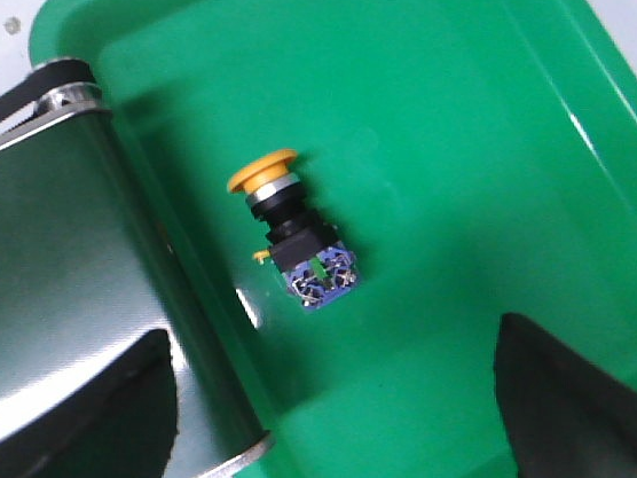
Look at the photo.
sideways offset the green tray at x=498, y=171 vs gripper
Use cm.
8.7 to the right

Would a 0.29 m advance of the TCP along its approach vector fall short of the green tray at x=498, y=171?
no

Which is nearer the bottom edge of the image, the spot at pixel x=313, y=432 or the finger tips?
the spot at pixel x=313, y=432

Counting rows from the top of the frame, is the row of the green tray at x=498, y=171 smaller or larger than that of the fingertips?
smaller

